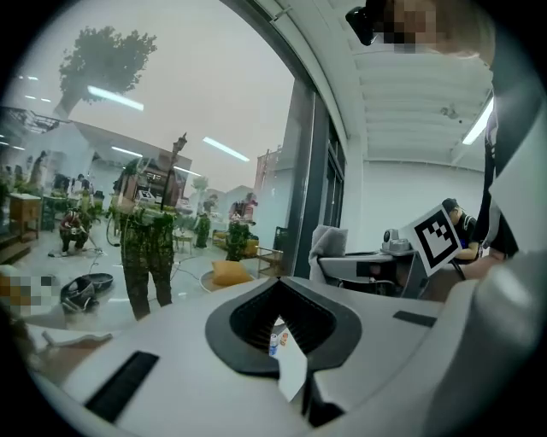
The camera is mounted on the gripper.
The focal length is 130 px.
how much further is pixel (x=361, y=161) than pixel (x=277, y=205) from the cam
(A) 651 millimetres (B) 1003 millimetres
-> A
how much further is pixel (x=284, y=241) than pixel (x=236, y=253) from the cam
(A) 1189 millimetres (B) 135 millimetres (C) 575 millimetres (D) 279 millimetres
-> D
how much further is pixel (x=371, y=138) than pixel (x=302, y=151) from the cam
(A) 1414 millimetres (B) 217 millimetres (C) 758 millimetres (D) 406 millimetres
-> C
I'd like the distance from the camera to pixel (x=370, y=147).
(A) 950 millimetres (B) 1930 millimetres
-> B
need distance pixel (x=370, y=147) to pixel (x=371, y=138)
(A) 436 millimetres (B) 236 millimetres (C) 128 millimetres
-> B
